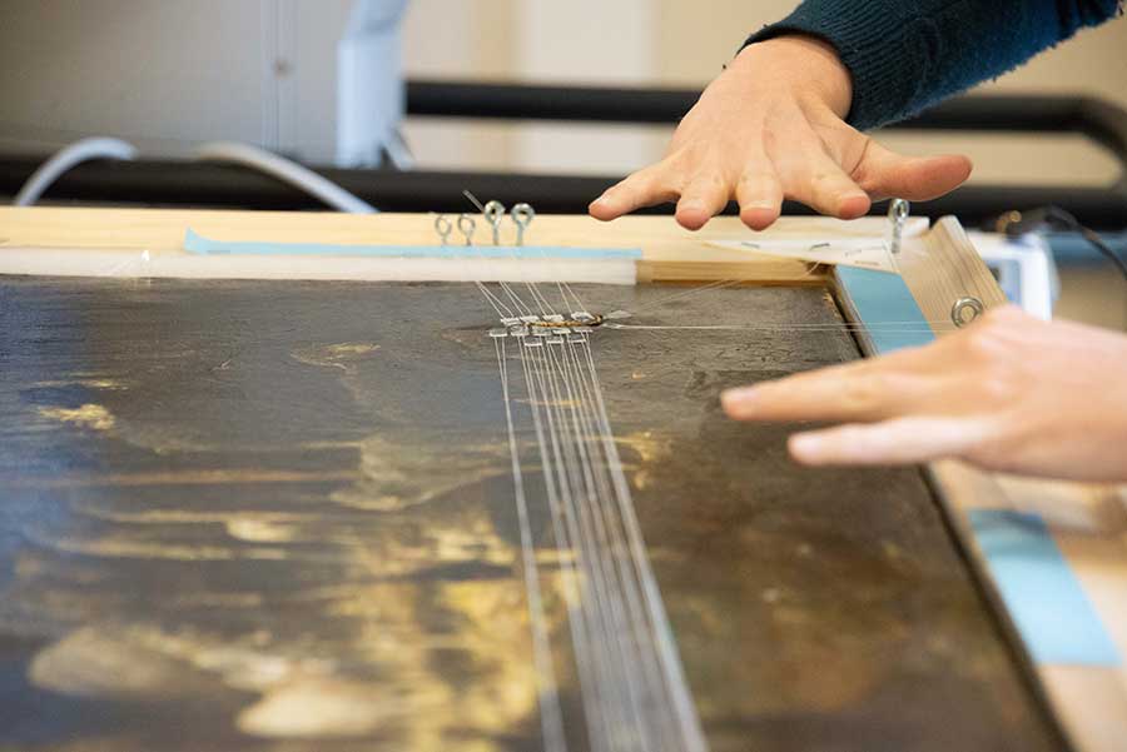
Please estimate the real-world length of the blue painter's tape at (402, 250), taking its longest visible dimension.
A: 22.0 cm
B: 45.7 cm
A: 22.0 cm
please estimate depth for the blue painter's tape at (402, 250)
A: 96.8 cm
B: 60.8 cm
A: 96.8 cm
